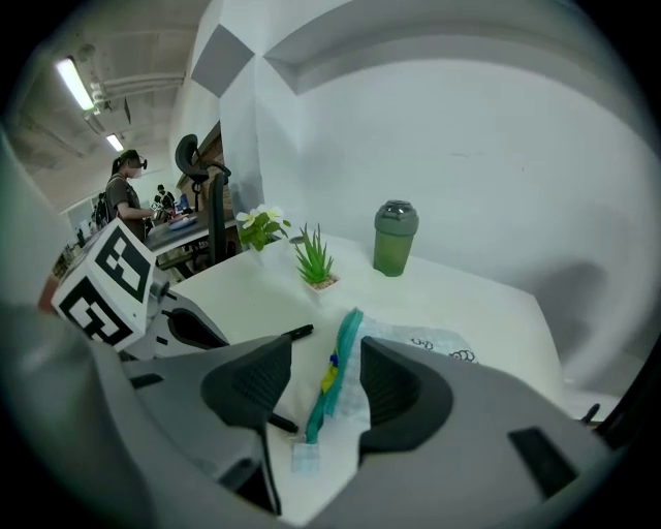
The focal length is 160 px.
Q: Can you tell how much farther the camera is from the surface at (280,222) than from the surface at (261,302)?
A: 2.2 inches
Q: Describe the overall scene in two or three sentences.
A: A gripper with dark ridged pads reaches over a white table that holds a few everyday items, including small potted plants. The table stands against a plain white wall. In the background on the left, a person stands at another table near a black office chair.
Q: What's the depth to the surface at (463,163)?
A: 11.7 inches
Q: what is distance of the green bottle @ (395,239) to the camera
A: 11.3 inches
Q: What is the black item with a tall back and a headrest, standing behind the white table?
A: An office chair
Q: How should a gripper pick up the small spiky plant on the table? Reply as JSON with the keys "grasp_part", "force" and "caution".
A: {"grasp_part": "the pot at the base", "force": "gentle", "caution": "keep it upright and avoid squeezing the leaves"}
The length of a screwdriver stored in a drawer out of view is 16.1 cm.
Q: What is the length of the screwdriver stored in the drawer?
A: 16.1 cm
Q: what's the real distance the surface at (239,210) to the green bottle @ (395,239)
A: 32.8 inches
